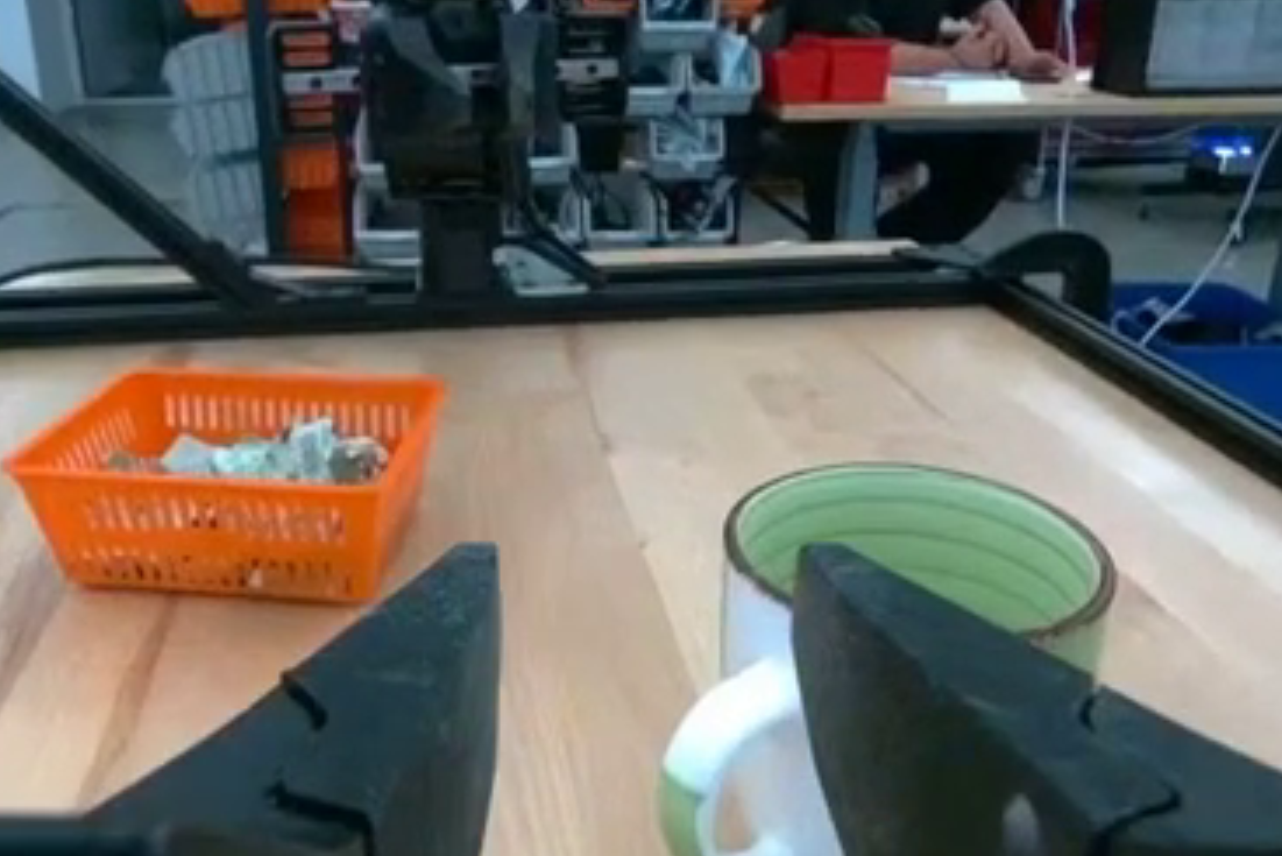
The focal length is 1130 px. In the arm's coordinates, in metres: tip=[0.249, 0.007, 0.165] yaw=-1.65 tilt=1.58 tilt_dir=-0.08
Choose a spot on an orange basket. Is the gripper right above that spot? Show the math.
Orange basket: at (183, 532)
Spot straight below the gripper: below the picture
Error right in the picture ≈ -0.146 m
Error up in the picture ≈ 0.284 m
Picture right, in the arm's axes = (cos(yaw), sin(yaw)) = (cos(-1.65), sin(-1.65)) = (-0.079, -0.997)
Picture up, in the arm's axes = (-sin(yaw), cos(yaw)) = (0.997, -0.079)
Move = error right × picture right + error up × picture up = -0.146 × (-0.079, -0.997) + 0.284 × (0.997, -0.079) = (0.295, 0.123) m
Target = tip + move = (0.249, 0.007) + (0.295, 0.123) = (0.544, 0.130) m
Distance to move = √(0.295² + 0.123²) = 0.320 m
Lined up (within 0.02 m)? 0.320 ≥ 0.02, so no
